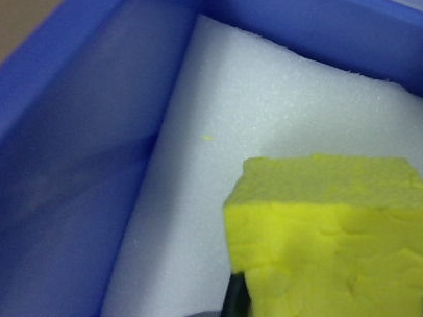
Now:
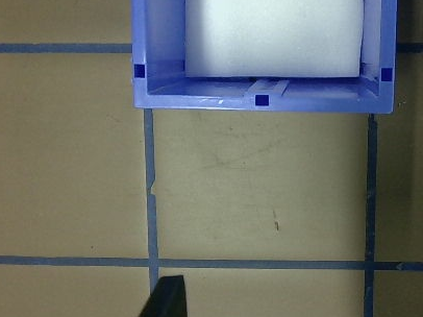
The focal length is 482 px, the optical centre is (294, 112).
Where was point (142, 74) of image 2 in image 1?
out of view
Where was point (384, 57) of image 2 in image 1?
out of view
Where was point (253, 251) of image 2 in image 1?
out of view
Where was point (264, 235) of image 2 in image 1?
out of view
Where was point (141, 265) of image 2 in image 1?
out of view
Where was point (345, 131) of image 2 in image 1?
out of view
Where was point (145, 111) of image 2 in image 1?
out of view
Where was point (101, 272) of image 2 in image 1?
out of view
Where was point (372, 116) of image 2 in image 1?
out of view
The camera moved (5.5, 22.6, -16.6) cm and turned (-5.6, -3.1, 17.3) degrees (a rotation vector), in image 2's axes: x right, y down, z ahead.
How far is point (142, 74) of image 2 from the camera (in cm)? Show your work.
Same point in image 1: out of view, so can't triangulate
Estimated depth ≈ 36.8 cm
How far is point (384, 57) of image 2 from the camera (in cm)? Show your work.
Same point in image 1: out of view, so can't triangulate
Estimated depth ≈ 36.0 cm
